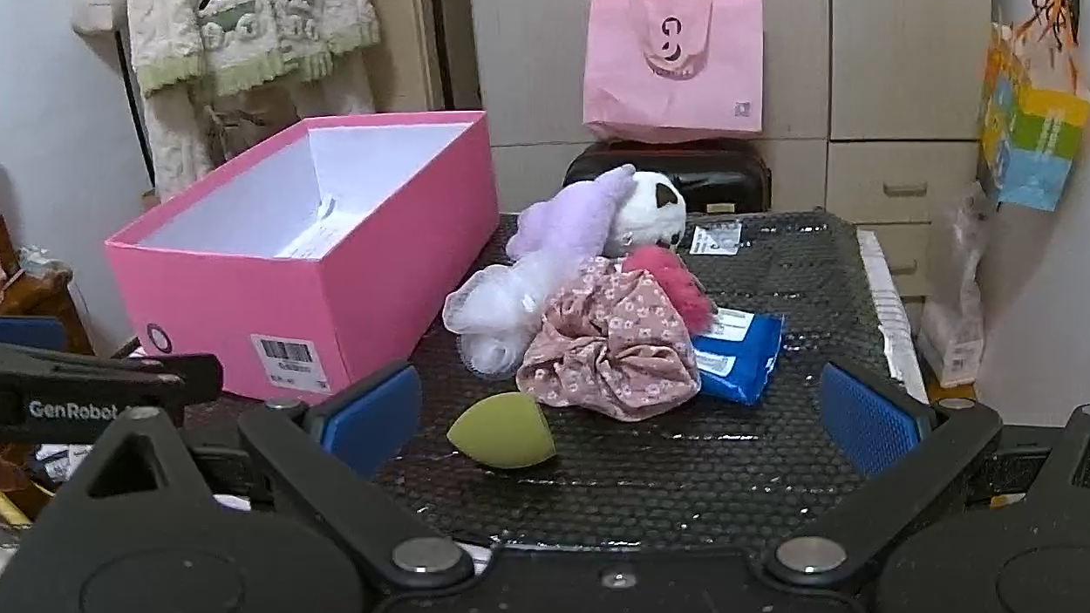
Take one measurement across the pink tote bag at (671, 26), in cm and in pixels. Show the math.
True size ≈ 31.1 cm
Edge pixels: (588, 25), (763, 28)
Size in the image = √((763 - 588)² + (28 - 25)²) = 175 px
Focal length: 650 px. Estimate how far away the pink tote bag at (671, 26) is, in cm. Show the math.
Distance from the camera = focal length · true size / size in the image = 650 · 31.1 / 175 = 115.5 cm
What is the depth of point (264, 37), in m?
1.037
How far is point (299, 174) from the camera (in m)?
0.593
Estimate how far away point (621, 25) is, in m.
1.130
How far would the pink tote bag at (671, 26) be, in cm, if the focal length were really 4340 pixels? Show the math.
Distance from the camera = focal length · true size / size in the image = 4340 · 31.1 / 175 = 771.3 cm
